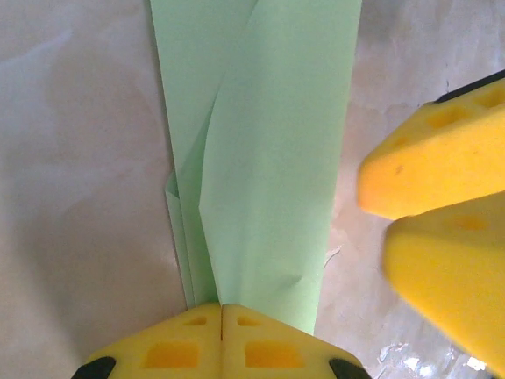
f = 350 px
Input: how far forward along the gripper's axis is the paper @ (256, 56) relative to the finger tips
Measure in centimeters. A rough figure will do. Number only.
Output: 3
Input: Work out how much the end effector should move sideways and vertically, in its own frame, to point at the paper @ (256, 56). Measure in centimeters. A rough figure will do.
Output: 1 to the right; 6 up
